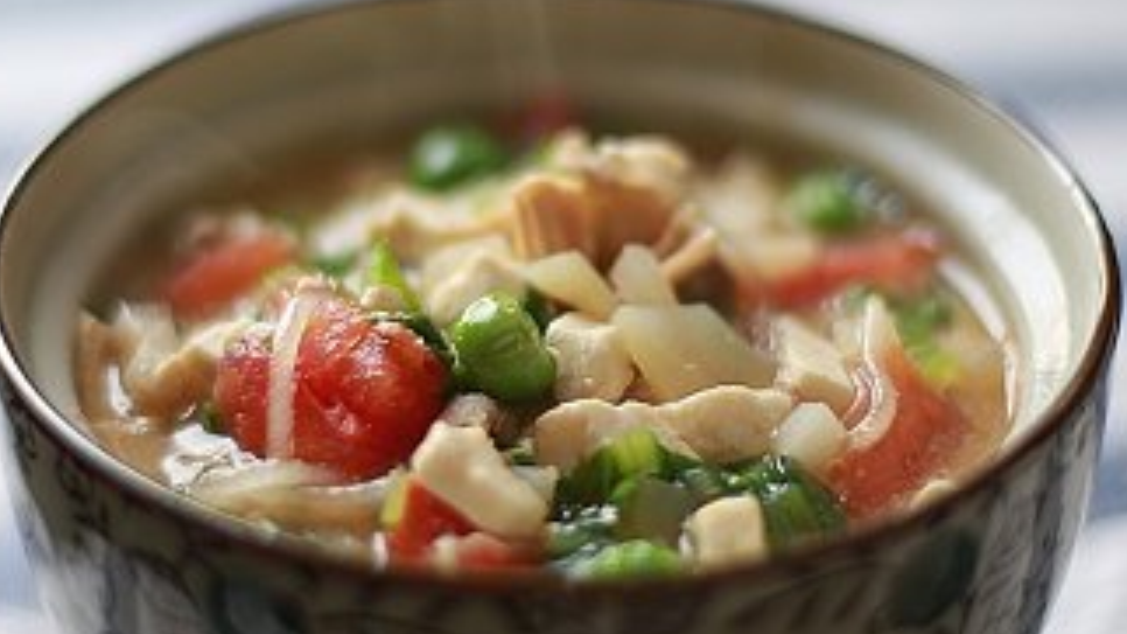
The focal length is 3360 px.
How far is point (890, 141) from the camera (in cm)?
42.7
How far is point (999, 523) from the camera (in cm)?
34.1
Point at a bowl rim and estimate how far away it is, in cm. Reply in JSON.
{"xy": [526, 579], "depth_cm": 32.6}
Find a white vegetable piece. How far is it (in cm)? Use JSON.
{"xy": [687, 348], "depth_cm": 38.3}
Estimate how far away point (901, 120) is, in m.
0.425
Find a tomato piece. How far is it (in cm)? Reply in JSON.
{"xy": [337, 390], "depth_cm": 37.3}
